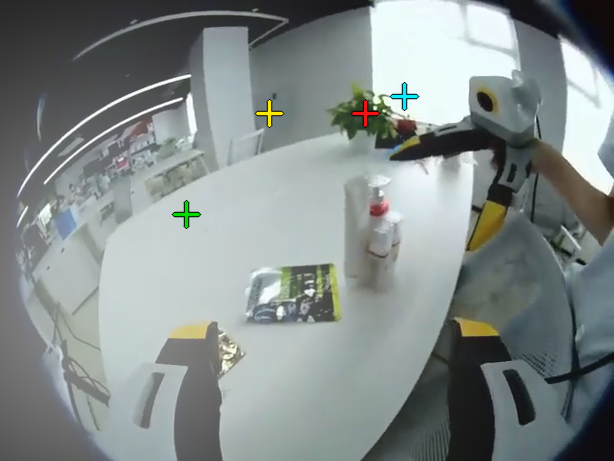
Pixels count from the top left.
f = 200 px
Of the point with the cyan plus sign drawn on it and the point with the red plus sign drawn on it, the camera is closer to the point with the red plus sign drawn on it.
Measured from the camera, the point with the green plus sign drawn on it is 59.3 cm away.
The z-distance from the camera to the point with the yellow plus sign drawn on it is 271.3 cm.
